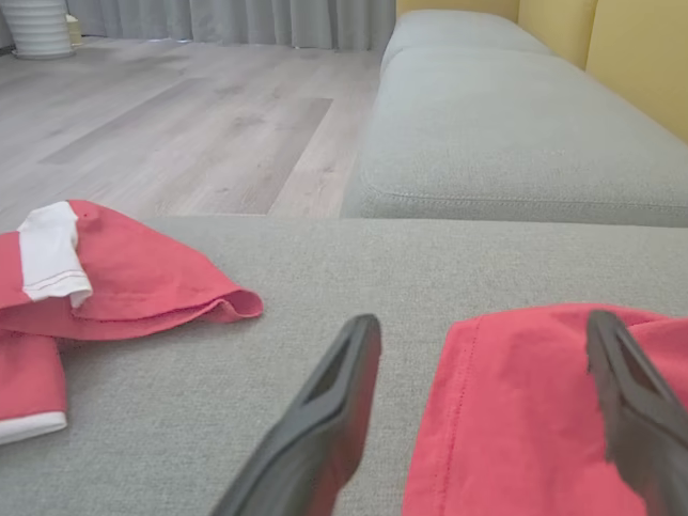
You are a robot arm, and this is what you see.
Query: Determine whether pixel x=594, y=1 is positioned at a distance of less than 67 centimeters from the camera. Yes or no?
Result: no
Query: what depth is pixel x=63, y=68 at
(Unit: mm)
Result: 3020 millimeters
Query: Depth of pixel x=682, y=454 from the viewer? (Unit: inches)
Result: 2.4 inches
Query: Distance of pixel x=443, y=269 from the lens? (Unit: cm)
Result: 39.0 centimeters
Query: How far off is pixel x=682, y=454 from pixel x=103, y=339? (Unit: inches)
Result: 12.8 inches
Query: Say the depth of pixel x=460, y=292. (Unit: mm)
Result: 359 millimeters
